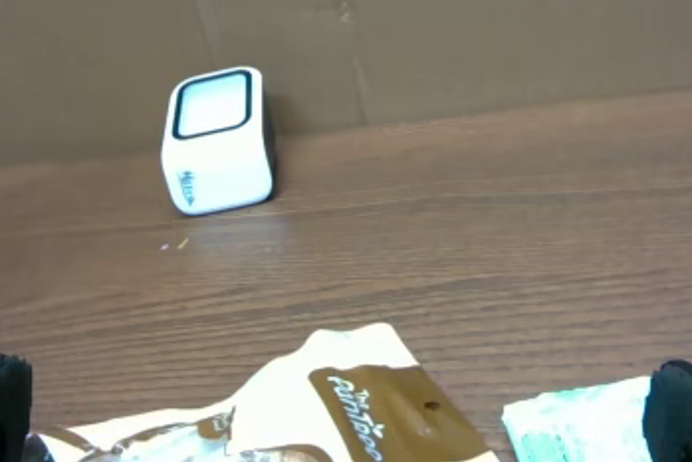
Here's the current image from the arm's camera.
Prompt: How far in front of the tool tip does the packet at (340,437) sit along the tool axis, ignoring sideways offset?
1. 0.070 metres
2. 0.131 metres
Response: 2

